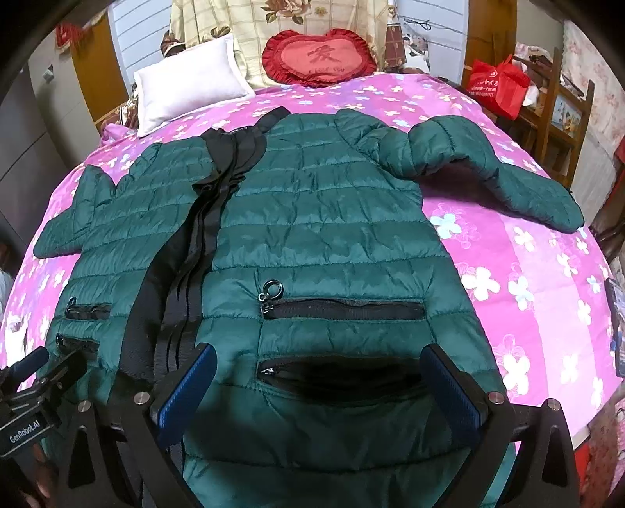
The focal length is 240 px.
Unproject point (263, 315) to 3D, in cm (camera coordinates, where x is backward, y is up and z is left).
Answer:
(-16.0, -2.6, 3.5)

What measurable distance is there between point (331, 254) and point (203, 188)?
0.572ft

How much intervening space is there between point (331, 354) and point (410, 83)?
97.6cm

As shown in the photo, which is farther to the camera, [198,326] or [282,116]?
[282,116]

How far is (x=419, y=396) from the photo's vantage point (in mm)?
120

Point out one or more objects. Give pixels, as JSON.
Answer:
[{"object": "phone", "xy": [616, 328]}]

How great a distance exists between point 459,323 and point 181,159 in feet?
1.382

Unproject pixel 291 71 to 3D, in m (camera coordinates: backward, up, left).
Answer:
(-0.698, 0.823, 0.093)

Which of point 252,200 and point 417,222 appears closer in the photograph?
point 417,222

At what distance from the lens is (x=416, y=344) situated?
0.460ft

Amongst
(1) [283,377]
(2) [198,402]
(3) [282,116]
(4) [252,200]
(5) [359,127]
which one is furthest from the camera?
(3) [282,116]

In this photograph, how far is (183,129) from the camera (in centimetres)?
49.8

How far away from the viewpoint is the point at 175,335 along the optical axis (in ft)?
0.497

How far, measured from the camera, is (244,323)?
155 millimetres

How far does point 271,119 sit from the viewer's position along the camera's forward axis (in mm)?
338

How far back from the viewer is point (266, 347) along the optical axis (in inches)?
5.75

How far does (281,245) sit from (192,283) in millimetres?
79

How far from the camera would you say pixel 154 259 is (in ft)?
0.573
